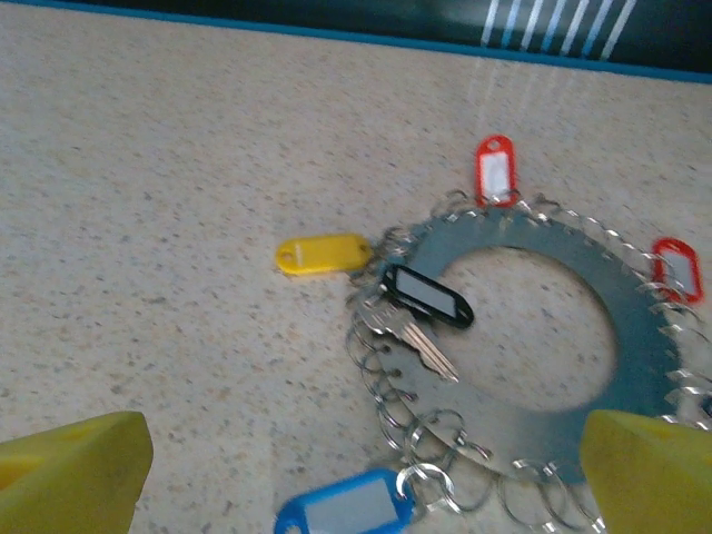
> Sorting objects by depth in ascending order, with depth measured from the camera, which comes last, the blue tag at pixel (364, 503) or the red tag at pixel (495, 161)? Answer in JSON.
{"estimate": "the red tag"}
> At a constant speed, which of the red tag at pixel (495, 161) or the blue tag at pixel (364, 503) would the camera reach sooner if heading straight for it? Answer in JSON.
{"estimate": "the blue tag"}
> Sweeping your gaze up the frame from its lower edge, which would you notice first, the yellow tag at pixel (313, 255) or the blue tag at pixel (364, 503)? Answer in JSON.
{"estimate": "the blue tag"}
> Which side of the red tag at pixel (495, 161), left or right as the camera sees it, would you poke so that it slides closer to the blue tag at pixel (364, 503)? Answer in JSON.
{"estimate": "right"}
> Scanning the gripper right-to-left across the camera view, does it line up with the red tag at pixel (495, 161) before or after crossing where it is now? Answer in JSON.
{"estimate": "before"}
